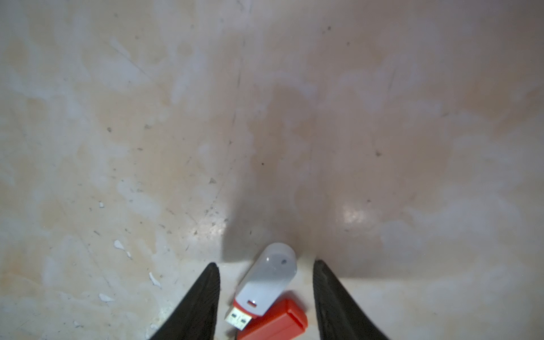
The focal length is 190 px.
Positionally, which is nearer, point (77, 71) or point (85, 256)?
point (77, 71)

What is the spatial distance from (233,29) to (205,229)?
3.53 inches

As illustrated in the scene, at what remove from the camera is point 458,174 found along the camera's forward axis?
0.268ft

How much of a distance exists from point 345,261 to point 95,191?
0.455 feet

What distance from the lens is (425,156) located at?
8.1 centimetres

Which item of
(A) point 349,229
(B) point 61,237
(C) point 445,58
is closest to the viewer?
(C) point 445,58

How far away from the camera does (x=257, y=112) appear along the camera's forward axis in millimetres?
84

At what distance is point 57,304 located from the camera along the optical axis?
0.132 metres

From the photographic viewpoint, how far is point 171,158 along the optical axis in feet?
0.310

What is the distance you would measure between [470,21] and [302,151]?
0.073 m

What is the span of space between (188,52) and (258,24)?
1.22 inches

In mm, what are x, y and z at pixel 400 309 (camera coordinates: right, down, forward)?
(72, 73, 103)

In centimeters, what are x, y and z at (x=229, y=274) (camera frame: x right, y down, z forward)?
(-2.1, 5.9, 11.0)

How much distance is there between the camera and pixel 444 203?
0.086 metres

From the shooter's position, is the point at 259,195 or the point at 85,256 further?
the point at 85,256

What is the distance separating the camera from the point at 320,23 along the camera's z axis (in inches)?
2.87

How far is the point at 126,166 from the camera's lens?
0.322 ft
